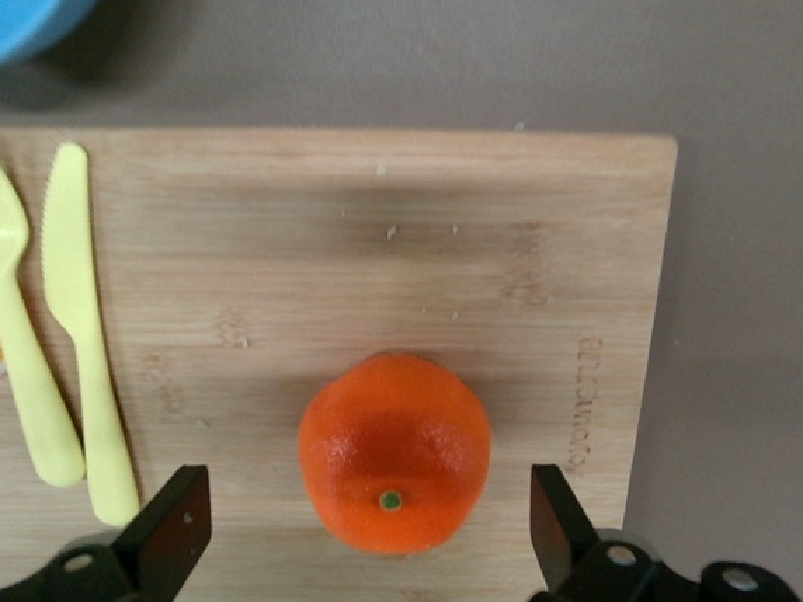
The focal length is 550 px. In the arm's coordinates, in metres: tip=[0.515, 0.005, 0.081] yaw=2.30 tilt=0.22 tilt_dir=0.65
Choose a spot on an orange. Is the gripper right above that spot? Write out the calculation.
Orange: at (393, 452)
Spot straight below the gripper: (377, 425)
Gap right in the image: about 0.005 m
Gap up in the image: about -0.009 m
Image right, in the arm's axes = (cos(yaw), sin(yaw)) = (cos(2.30), sin(2.30)) = (-0.666, 0.746)
Image up, in the arm's axes = (-sin(yaw), cos(yaw)) = (-0.746, -0.666)
Move = gap right * image right + gap up * image up = 0.005 * (-0.666, 0.746) + (-0.009) * (-0.746, -0.666) = (0.003, 0.010) m
New position = tip + move = (0.515, 0.005) + (0.003, 0.010) = (0.518, 0.015) m
Length of the move = sqrt(0.003^2 + 0.010^2) = 0.010 m
Lined up (within 0.02 m)? 0.010 < 0.02, so yes
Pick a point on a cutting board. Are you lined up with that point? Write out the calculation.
Cutting board: at (372, 267)
Spot straight below the gripper: (377, 425)
Gap right in the image: about -0.004 m
Gap up in the image: about 0.042 m
Image right, in the arm's axes = (cos(yaw), sin(yaw)) = (cos(2.30), sin(2.30)) = (-0.666, 0.746)
Image up, in the arm's axes = (-sin(yaw), cos(yaw)) = (-0.746, -0.666)
Move = gap right * image right + gap up * image up = -0.004 * (-0.666, 0.746) + 0.042 * (-0.746, -0.666) = (-0.029, -0.031) m
New position = tip + move = (0.515, 0.005) + (-0.029, -0.031) = (0.486, -0.026) m
Length of the move = sqrt((-0.029)^2 + (-0.031)^2) = 0.042 m
Lined up (within 0.02 m)? 0.042 >= 0.02, so no
